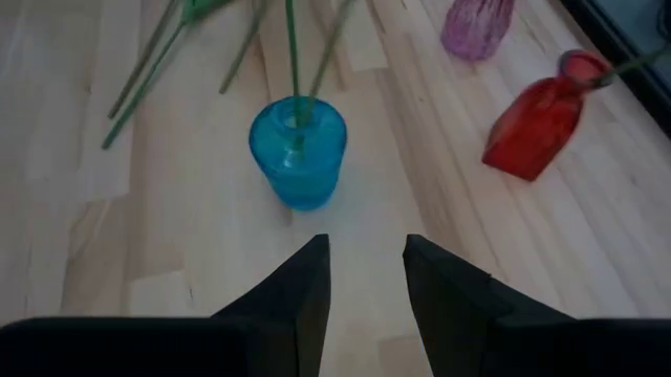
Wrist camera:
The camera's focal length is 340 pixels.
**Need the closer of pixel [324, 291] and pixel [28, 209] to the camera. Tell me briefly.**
In the depth comparison of pixel [324, 291] and pixel [28, 209], the closer one is pixel [324, 291].

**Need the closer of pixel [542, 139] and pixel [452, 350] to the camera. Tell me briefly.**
In the depth comparison of pixel [542, 139] and pixel [452, 350], the closer one is pixel [452, 350].

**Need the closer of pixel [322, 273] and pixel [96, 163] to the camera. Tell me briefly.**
In the depth comparison of pixel [322, 273] and pixel [96, 163], the closer one is pixel [322, 273].

